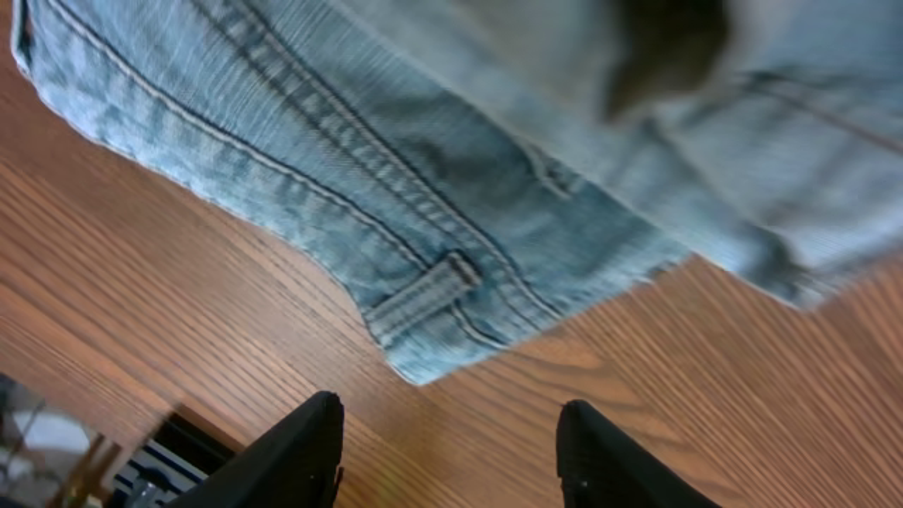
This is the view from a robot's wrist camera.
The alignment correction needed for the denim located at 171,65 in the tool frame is 99 mm to the left and 62 mm up.
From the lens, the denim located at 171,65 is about 160 mm away.
